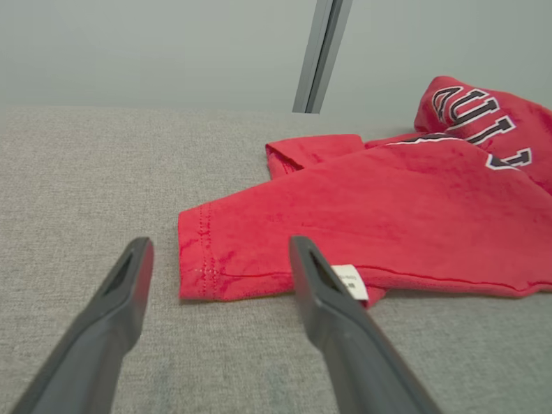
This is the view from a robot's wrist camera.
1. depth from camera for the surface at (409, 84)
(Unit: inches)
It's about 30.2 in away.
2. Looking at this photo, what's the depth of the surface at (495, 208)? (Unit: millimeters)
251 mm, roughly.
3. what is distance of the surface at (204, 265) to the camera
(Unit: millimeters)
The camera is 170 mm from the surface at (204, 265).
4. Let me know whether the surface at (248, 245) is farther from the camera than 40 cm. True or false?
False.
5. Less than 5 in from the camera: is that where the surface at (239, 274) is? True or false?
False.
